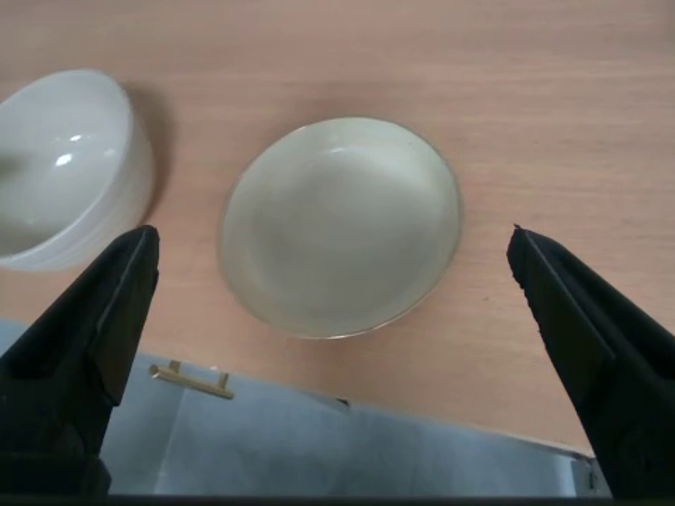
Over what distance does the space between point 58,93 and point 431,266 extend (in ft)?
0.926

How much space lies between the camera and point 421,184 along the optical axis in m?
0.282

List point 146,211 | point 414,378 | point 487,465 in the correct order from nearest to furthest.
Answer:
point 414,378, point 146,211, point 487,465

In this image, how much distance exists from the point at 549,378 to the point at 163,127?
0.321m

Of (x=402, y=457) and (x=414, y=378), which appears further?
(x=402, y=457)

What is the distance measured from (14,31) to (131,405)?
2.359 ft

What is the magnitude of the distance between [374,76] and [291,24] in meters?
0.107

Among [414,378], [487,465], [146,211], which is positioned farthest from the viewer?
[487,465]

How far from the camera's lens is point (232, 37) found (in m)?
0.398

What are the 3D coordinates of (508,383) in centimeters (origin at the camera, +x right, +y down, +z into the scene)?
(8.2, 6.3, 22.8)

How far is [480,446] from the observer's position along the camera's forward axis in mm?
908

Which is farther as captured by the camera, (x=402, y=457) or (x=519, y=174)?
(x=402, y=457)

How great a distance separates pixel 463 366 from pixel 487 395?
0.017 meters

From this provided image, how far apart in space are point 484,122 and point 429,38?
0.094 m

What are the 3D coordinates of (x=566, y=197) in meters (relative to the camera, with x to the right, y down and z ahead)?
(0.129, -0.032, 0.268)

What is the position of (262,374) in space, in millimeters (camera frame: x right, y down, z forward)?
(-42, 67, 250)

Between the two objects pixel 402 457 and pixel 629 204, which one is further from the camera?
pixel 402 457

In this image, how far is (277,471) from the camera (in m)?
0.972

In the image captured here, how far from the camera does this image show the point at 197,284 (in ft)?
0.931

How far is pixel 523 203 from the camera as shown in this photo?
0.271 metres

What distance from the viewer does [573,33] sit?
32.6 centimetres

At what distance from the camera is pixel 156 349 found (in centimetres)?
27.0

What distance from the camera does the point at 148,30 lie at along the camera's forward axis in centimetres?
43.0
